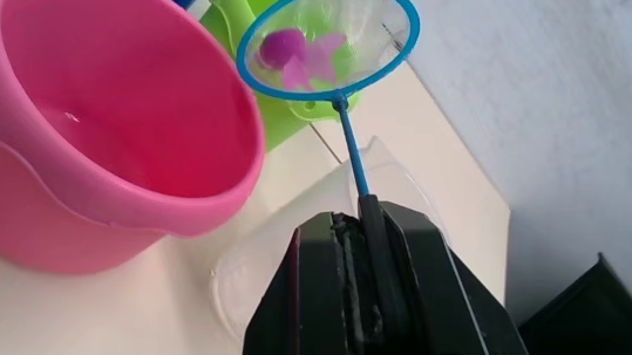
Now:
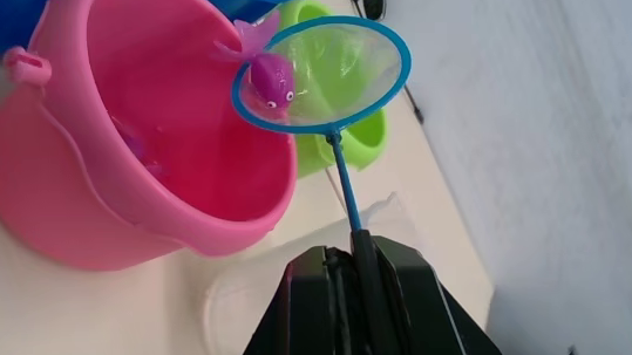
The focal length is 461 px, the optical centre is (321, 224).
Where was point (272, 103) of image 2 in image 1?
moved
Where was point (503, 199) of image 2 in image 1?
[504, 118]
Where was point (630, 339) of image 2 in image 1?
out of view
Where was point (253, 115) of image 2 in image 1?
moved
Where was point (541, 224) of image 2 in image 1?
[547, 136]
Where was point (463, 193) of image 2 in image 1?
[462, 121]
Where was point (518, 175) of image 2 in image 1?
[515, 90]
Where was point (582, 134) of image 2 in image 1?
[574, 32]
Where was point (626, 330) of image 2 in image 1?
out of view
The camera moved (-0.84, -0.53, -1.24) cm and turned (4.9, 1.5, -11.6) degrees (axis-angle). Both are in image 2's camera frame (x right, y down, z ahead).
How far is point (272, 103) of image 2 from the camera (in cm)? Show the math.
Match in image 1: it moved, so can't triangulate
Depth by eye ≈ 19.6 cm
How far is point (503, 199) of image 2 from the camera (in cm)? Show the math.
Match in image 1: (504, 118)
Lens distortion: small
With the camera's turn undone = (504, 118) rotated by (-4.9, -1.5, 11.6) degrees = (501, 196)
Disparity in y = 196 - 199 = -3 px, too small to triangulate
Depth by eye ≈ 78.9 cm
